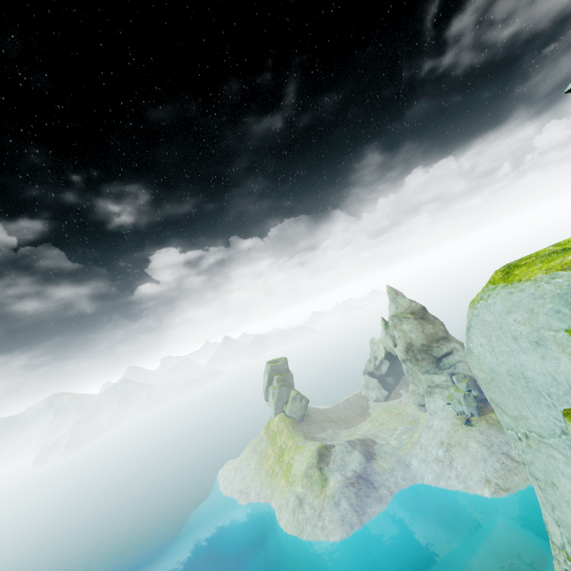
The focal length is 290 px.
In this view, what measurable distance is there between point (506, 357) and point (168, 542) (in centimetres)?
9982

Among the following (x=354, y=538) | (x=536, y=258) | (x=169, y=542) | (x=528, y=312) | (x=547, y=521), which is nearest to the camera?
(x=528, y=312)

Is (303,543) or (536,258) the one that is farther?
(303,543)

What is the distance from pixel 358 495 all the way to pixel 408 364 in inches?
1131

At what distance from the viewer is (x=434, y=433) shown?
2164 inches

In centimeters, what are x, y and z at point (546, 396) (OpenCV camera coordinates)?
(240, 102, 262)

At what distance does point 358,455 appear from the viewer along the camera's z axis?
5906 centimetres

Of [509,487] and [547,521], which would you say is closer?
[547,521]

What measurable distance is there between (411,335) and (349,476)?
106ft

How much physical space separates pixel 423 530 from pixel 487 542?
8.45 m

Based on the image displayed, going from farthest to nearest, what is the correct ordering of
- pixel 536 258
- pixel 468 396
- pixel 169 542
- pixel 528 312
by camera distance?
pixel 169 542
pixel 468 396
pixel 536 258
pixel 528 312

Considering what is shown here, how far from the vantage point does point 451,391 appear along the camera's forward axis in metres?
58.0

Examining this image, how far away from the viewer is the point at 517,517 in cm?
4012

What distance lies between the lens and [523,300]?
8.41 ft

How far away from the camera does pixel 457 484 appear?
47.2 meters

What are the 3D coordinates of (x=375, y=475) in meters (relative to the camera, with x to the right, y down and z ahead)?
(17.17, 36.47, 54.66)

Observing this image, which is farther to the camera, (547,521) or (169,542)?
(169,542)

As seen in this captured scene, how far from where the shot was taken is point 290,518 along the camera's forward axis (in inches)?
2087

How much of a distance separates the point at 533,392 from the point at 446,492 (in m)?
61.3

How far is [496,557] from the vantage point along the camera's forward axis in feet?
125

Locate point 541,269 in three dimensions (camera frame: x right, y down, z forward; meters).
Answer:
(2.21, -0.14, 2.47)

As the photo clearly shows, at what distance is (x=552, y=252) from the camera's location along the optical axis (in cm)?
265

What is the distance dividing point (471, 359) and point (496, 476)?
58847 mm
